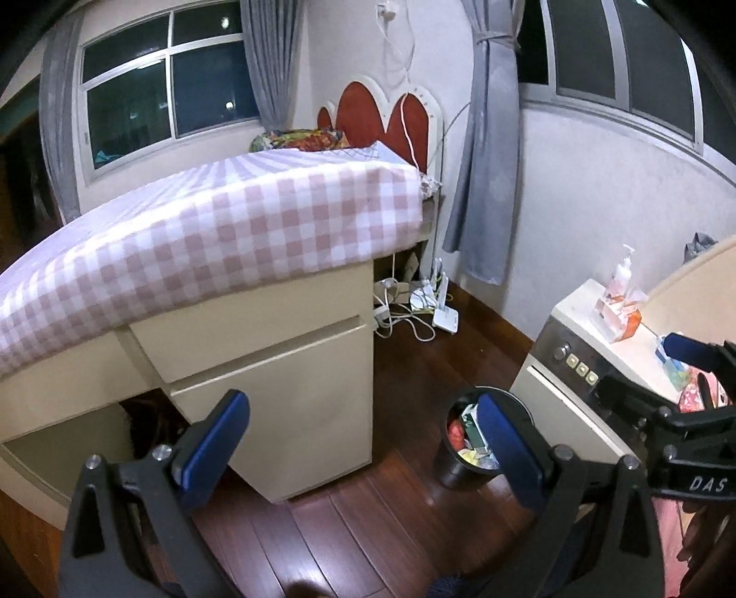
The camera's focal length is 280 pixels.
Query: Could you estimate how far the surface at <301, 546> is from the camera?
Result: 537 millimeters
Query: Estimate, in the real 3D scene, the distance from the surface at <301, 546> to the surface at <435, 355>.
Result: 828 millimeters
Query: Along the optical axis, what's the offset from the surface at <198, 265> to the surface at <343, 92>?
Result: 1248 millimeters
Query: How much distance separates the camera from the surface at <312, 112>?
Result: 2056 millimeters
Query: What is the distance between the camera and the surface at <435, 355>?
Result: 1073 millimeters
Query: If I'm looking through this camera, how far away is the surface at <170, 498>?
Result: 48 millimeters
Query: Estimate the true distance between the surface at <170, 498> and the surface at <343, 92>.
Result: 2066 millimeters
